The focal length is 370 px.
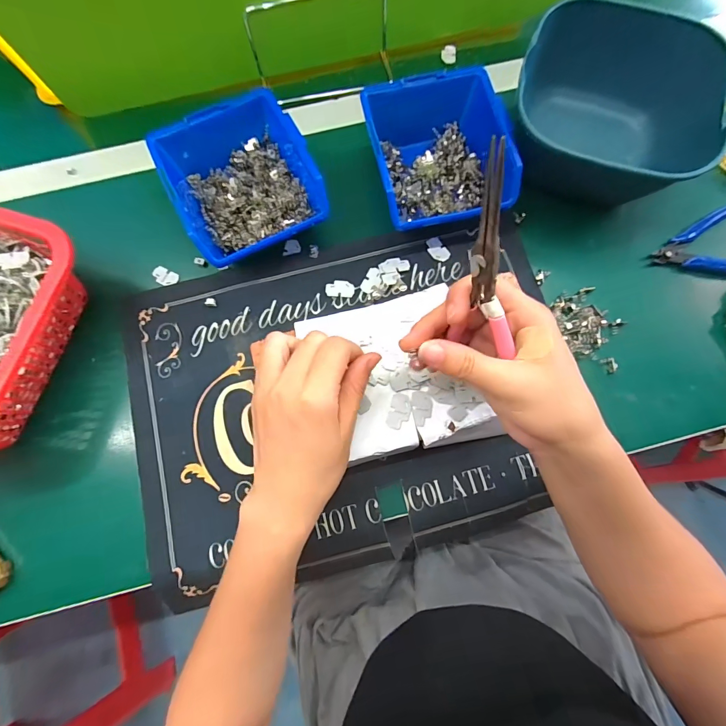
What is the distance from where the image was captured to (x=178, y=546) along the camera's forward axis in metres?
0.301

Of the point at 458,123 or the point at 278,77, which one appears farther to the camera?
the point at 278,77

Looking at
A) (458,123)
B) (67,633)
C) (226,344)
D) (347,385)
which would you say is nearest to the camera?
(347,385)

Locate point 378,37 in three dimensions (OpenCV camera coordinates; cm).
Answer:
(1.7, -36.2, 40.9)

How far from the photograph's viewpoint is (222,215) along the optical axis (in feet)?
1.150

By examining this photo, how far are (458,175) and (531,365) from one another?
245 millimetres

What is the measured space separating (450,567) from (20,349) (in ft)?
1.467

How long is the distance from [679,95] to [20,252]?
60.8cm

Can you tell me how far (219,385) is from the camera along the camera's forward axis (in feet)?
1.095

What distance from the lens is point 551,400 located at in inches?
7.79

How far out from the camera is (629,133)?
1.231ft

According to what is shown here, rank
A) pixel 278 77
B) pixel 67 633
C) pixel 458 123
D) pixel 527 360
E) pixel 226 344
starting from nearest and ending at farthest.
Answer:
1. pixel 527 360
2. pixel 226 344
3. pixel 458 123
4. pixel 278 77
5. pixel 67 633

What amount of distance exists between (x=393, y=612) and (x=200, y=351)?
32.3cm

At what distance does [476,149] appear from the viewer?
36.1 cm

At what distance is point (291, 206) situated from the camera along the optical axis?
347 mm

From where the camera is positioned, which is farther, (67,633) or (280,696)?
(67,633)

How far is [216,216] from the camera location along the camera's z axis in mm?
350

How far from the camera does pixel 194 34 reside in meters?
0.394

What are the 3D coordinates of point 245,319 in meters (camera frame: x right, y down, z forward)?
(-0.110, -0.041, 0.347)

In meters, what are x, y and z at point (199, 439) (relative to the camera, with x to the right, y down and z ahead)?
(-0.143, 0.067, 0.322)

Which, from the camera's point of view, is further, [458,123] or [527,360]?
[458,123]

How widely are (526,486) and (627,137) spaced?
36.6 centimetres

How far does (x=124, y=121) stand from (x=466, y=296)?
1.661ft
